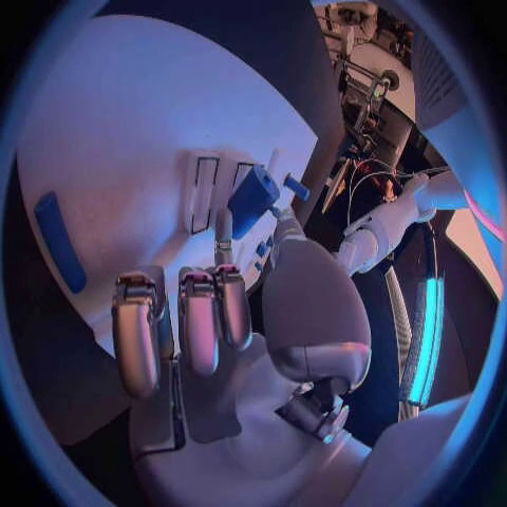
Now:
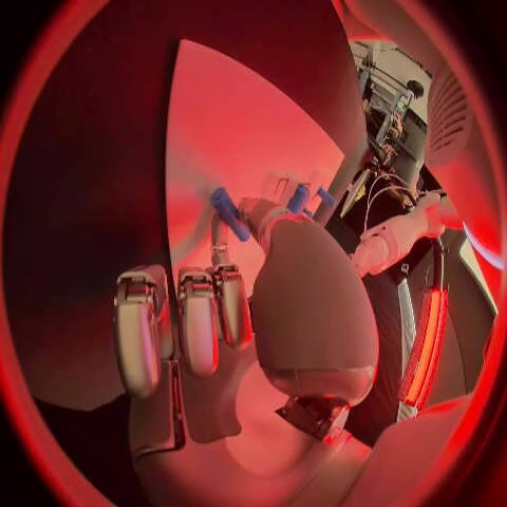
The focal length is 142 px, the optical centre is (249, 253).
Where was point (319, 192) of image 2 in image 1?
[287, 182]
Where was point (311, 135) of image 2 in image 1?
[258, 96]
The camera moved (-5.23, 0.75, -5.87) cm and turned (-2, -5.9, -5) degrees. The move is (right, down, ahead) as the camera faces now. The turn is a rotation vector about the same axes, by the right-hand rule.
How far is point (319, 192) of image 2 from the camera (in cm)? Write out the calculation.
In image 1: (287, 182)
Lens distortion: too large to triangulate
Estimated depth ~ 26.2 cm
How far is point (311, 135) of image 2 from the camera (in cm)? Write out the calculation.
In image 1: (258, 96)
Lens distortion: too large to triangulate
Estimated depth ~ 15.0 cm
